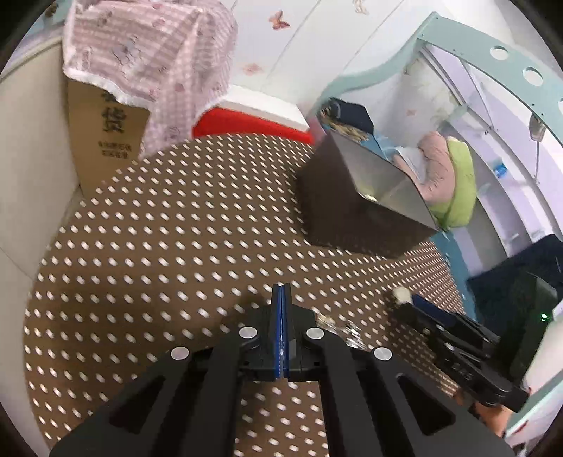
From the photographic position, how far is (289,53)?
3.157 ft

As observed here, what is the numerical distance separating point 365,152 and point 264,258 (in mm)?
162

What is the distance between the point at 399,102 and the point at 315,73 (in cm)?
73.8

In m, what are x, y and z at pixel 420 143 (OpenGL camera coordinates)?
(1.040, 0.694, -1.295)

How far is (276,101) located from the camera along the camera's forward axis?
1.178 m

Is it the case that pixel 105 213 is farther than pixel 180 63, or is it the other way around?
pixel 180 63

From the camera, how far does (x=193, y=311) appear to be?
0.119m

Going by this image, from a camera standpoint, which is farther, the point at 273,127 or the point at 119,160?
the point at 273,127

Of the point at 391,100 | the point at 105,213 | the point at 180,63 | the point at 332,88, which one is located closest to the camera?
the point at 105,213

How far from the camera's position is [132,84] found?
361mm

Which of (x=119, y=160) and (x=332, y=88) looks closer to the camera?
(x=119, y=160)

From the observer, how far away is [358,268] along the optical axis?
0.207 metres

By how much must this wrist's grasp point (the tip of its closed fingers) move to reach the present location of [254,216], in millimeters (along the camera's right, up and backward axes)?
(-23, 51, -51)

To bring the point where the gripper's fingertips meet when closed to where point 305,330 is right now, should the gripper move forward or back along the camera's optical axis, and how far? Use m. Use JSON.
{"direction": "back", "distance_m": 0.044}

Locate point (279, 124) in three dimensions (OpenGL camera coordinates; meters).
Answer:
(-0.018, 0.609, -1.087)

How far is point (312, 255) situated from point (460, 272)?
154.0 centimetres

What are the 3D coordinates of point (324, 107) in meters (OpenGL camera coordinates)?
(0.272, 0.839, -1.231)

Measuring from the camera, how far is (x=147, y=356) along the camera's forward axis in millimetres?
91

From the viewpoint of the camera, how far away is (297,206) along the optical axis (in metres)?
0.213

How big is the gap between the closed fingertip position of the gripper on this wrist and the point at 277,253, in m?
0.046

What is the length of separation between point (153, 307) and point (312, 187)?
6.47 inches

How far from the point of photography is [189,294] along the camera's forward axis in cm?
12.4

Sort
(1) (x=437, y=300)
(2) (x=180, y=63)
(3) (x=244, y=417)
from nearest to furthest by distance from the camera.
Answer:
(3) (x=244, y=417) → (1) (x=437, y=300) → (2) (x=180, y=63)

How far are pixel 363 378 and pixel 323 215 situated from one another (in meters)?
0.132

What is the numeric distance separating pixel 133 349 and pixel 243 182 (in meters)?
0.163

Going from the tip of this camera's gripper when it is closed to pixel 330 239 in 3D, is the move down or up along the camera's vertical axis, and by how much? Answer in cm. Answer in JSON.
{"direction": "up", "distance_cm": 3.2}

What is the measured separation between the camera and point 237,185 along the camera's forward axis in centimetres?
19.1
